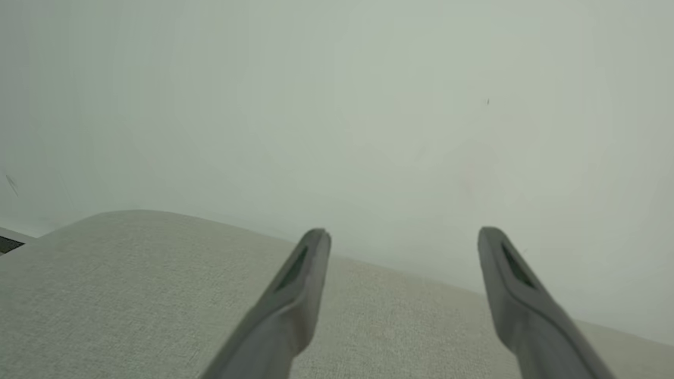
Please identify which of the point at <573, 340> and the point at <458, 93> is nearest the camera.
The point at <573, 340>.

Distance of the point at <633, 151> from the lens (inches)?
22.0 inches.

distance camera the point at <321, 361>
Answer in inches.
11.4 inches.

